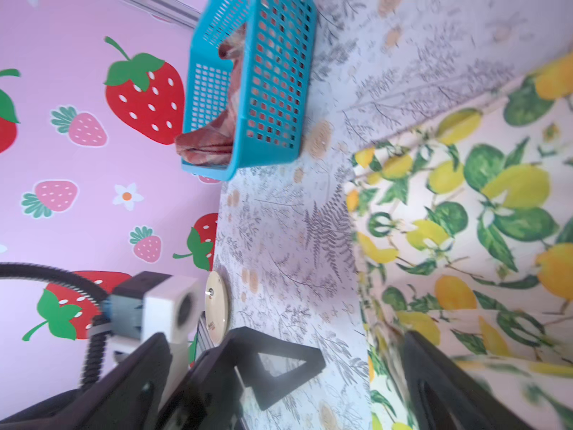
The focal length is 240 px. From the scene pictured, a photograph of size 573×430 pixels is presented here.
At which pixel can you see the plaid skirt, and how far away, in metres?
(214, 145), 0.411 metres

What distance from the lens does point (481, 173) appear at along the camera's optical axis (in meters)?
0.155

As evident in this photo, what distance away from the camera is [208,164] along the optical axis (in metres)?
0.397

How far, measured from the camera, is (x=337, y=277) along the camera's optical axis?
0.876ft

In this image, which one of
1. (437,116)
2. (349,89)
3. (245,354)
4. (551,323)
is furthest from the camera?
(349,89)

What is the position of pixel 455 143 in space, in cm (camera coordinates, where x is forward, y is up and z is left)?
(16.8, 4.7, -11.8)

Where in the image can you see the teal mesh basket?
[273, 93]

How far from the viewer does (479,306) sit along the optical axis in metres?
0.154

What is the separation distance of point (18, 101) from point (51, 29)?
5.76 inches

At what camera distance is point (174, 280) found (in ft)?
0.521

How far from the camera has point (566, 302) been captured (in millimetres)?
124

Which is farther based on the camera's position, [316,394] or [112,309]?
[316,394]

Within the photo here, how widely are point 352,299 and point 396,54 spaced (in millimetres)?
221

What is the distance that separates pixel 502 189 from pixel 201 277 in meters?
0.711

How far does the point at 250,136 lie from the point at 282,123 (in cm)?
5.1

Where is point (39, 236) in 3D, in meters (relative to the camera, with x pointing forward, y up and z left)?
(0.504, -0.042, 0.517)

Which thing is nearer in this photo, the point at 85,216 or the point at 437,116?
the point at 437,116

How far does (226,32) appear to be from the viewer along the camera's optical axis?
0.433m

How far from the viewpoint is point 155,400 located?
0.284 ft
